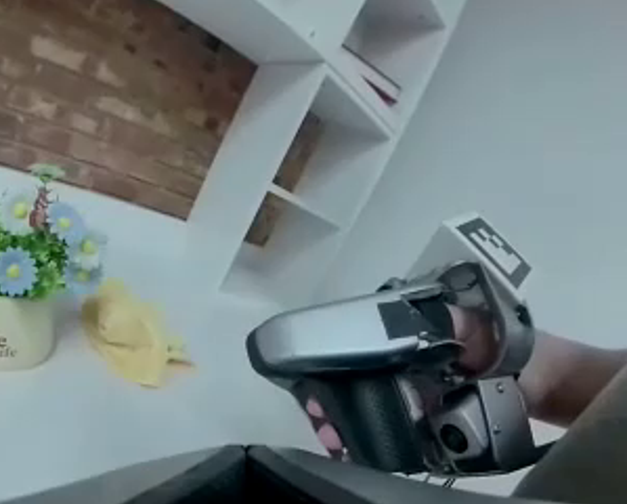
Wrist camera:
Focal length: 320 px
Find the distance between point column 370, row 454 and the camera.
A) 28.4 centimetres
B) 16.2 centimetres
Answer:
B
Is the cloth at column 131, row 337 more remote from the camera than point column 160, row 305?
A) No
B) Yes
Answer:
A
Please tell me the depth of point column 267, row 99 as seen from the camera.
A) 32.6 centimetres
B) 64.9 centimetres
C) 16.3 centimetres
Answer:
B
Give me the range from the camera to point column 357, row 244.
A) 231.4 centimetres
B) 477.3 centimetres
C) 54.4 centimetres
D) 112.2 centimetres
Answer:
D
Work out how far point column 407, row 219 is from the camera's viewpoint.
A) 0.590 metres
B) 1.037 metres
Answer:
B
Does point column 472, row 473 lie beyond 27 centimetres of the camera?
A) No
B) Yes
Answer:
A
